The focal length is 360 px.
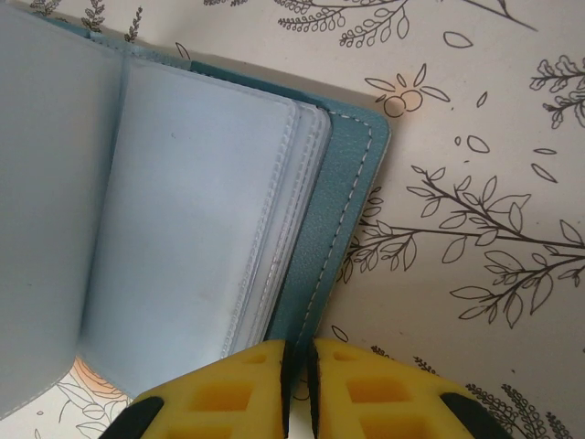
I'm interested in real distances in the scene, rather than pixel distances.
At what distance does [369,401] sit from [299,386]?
0.028 meters

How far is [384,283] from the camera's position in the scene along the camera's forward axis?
0.284ft

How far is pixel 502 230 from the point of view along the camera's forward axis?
7.7cm

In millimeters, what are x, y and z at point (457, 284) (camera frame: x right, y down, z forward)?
(37, 15, 80)

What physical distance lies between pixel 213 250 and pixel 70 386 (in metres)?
0.093

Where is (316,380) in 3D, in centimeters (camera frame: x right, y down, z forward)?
(0.5, 3.7, 8.2)

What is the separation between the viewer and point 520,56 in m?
0.074

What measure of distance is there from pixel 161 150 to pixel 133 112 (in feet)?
0.050

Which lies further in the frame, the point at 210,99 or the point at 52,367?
the point at 52,367

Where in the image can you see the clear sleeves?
(202, 210)

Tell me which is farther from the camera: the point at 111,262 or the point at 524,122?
the point at 111,262

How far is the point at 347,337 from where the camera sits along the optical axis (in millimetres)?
90

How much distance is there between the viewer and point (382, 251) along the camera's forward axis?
8.6cm

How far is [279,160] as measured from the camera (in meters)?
0.080

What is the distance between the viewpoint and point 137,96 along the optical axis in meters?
0.096

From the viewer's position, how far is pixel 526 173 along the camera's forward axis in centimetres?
7.4

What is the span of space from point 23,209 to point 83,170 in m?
0.017

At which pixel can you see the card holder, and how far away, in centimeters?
(338, 230), 8.3 centimeters
